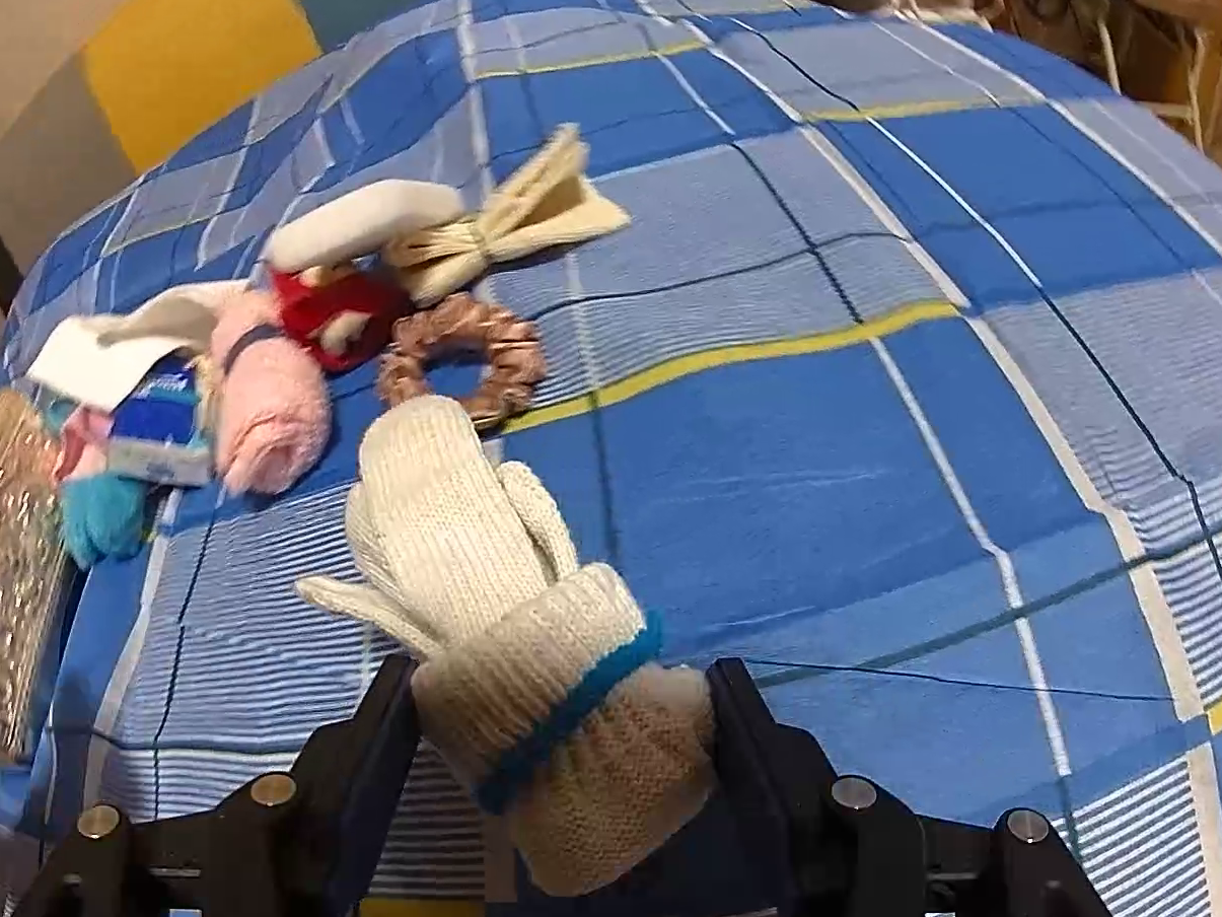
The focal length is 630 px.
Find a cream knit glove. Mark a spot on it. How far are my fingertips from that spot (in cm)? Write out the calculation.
Where the fingertips would meet: at (566, 675), depth ≈ 12.9 cm
Cream knit glove: at (546, 697), depth ≈ 9.8 cm
Ahead = object depth - fingertip depth = 9.8 - 12.9 = -3.1 cm
Right of the fingertips ≈ -0.4 cm
Down from the fingertips ≈ -0.5 cm
Total distance = √(ahead² + right² + down²) = √((-3.1)² + (-0.4)² + (-0.5)²) = 3.2 cm
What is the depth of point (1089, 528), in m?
0.12
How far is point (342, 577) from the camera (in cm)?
19.8
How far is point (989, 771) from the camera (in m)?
0.11
